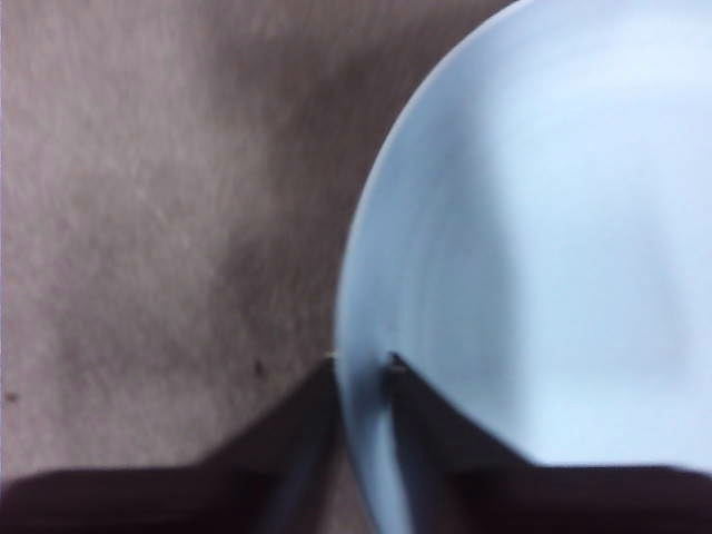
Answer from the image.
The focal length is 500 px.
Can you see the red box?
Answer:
no
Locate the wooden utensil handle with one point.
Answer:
I can't tell, because I don't see any wooden utensil handle.
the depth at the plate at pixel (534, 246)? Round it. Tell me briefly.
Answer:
It's about 0.15 meters away.
